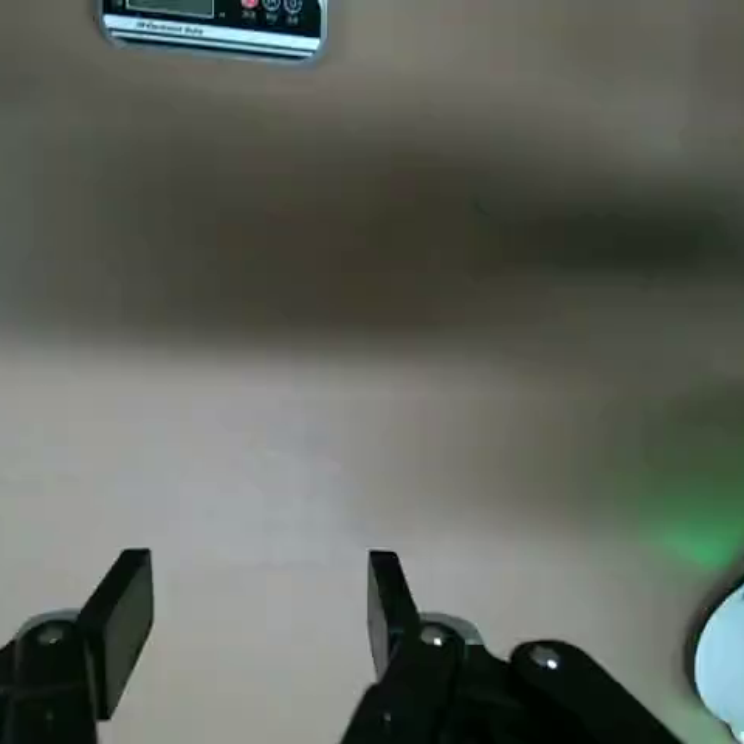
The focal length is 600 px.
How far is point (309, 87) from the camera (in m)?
0.425
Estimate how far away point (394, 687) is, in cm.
8.6
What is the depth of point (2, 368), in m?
0.406
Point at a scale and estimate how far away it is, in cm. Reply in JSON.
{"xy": [279, 30], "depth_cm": 39.9}
